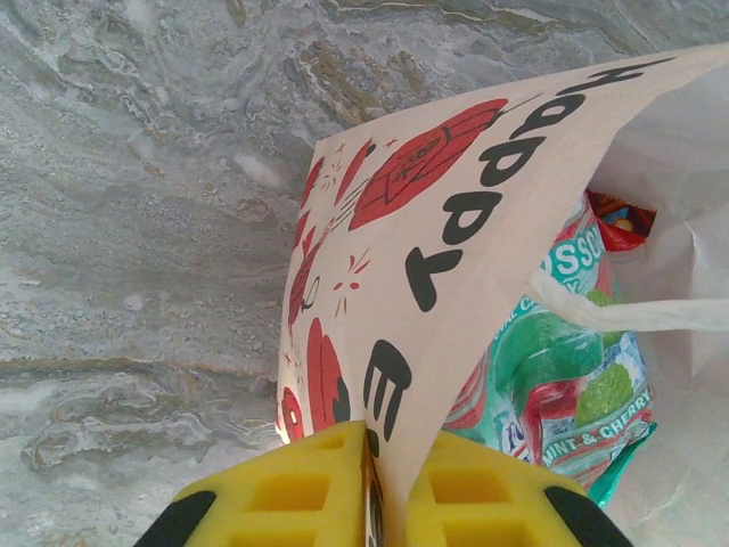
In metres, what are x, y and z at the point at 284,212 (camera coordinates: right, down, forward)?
(-0.059, -0.042, 0.306)

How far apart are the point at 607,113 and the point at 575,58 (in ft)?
1.283

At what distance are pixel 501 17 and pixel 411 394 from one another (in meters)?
0.382

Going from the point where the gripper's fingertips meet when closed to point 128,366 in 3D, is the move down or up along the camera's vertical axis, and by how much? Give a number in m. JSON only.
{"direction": "down", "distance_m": 0.022}

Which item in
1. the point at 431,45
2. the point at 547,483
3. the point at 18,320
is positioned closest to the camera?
the point at 547,483

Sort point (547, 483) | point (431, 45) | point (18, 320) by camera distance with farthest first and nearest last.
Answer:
point (431, 45)
point (18, 320)
point (547, 483)

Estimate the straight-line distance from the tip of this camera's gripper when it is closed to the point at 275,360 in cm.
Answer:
23.3

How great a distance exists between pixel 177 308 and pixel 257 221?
76mm

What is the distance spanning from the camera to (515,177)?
0.076 m

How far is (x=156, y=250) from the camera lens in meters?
0.276

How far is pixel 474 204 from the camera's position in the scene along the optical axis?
0.080 meters

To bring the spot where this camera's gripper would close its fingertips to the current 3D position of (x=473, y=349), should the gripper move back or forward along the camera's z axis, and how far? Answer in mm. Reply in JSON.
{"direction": "back", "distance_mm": 29}

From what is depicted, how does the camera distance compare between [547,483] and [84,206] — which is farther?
[84,206]

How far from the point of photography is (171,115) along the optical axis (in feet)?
0.892

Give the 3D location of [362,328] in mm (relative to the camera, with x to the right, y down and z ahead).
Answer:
(-2, 12, 96)

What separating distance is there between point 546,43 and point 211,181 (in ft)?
0.999

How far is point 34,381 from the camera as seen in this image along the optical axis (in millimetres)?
258

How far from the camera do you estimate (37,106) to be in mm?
244

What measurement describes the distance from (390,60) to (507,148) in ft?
0.903

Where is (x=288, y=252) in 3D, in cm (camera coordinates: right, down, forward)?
(-5.6, -1.5, 31.0)

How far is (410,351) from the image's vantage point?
0.245 ft

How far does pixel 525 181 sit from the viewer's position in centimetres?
7.3

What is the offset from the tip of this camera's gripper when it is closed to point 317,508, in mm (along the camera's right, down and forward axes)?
(-9, 1, -24)

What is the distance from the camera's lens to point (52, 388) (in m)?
0.261

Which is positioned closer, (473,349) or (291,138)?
(473,349)

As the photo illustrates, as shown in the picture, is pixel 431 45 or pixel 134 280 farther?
pixel 431 45

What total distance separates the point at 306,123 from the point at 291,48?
0.161 feet
